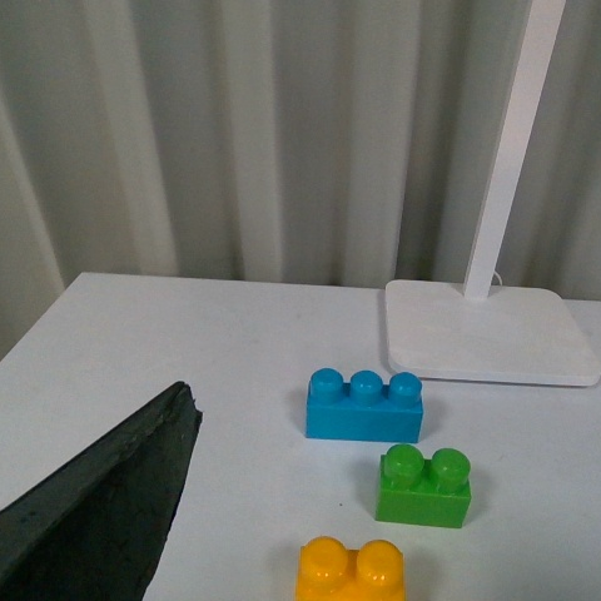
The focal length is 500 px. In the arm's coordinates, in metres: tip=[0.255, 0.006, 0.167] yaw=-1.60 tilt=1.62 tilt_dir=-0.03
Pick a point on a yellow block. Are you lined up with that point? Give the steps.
Yellow block: at (351, 572)
Spot straight below the gripper: below the picture
Error right in the picture ≈ -0.004 m
Error up in the picture ≈ 0.103 m
Picture right, in the arm's axes = (cos(yaw), sin(yaw)) = (cos(-1.60), sin(-1.60)) = (-0.029, -1.000)
Picture up, in the arm's axes = (-sin(yaw), cos(yaw)) = (1.000, -0.029)
Move = error right * picture right + error up * picture up = -0.004 * (-0.029, -1.000) + 0.103 * (1.000, -0.029) = (0.103, 0.001) m
Goal = tip + move = (0.255, 0.006) + (0.103, 0.001) = (0.358, 0.007) m
Distance to move = sqrt(0.103^2 + 0.001^2) = 0.103 m
Lined up (within 0.02 m)? 0.103 >= 0.02, so no
